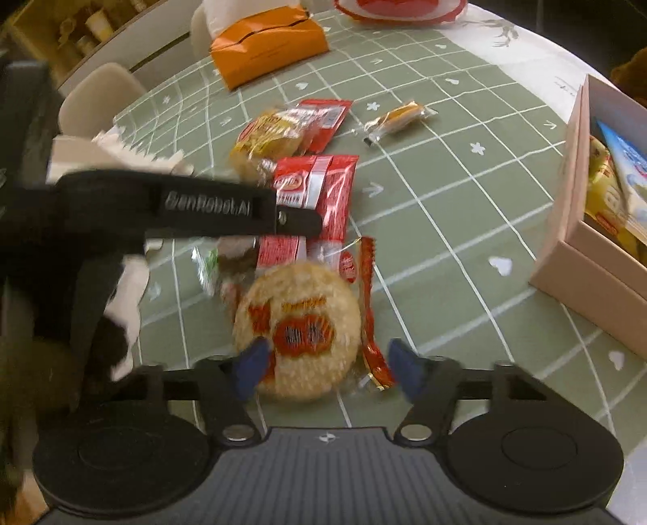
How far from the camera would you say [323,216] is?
185 millimetres

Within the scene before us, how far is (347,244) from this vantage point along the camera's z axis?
0.199 m

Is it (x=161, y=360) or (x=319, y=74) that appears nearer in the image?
(x=161, y=360)

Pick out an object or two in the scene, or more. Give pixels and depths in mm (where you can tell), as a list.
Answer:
- round rice cracker [299,327]: 133 mm
- open pink box [562,194]
- green checked tablecloth [445,201]: 195 mm

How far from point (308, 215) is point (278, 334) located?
6.5 cm

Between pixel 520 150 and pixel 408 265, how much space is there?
0.147 metres

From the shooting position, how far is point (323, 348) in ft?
0.424

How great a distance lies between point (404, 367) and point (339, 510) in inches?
2.76

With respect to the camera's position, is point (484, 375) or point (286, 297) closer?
point (484, 375)

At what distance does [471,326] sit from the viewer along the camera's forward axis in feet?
0.513

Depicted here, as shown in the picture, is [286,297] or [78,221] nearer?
[78,221]

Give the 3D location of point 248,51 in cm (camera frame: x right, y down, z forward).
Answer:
(-10.1, -28.4, 30.1)

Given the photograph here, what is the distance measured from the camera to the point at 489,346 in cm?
14.8

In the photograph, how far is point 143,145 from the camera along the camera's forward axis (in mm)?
357

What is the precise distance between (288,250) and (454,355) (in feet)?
0.379

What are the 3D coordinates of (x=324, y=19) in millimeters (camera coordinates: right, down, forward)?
(-5, -450, 393)

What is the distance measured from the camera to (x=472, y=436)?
0.052m

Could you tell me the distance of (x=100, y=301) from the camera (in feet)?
0.316
